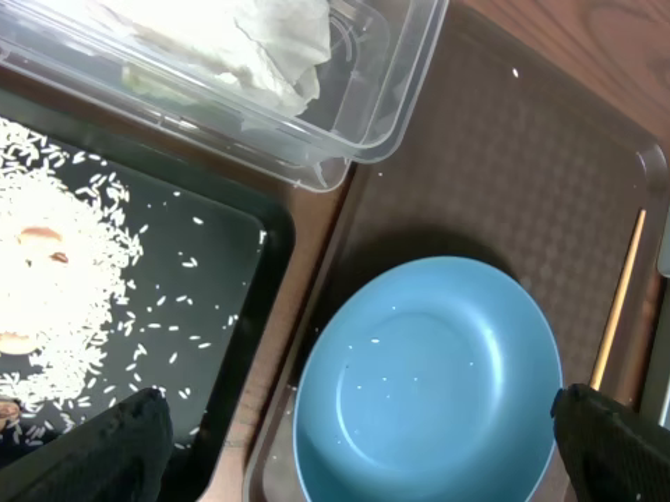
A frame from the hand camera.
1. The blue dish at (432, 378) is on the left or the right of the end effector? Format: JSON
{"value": "right"}
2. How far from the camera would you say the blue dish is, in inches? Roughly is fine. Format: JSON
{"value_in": 13}
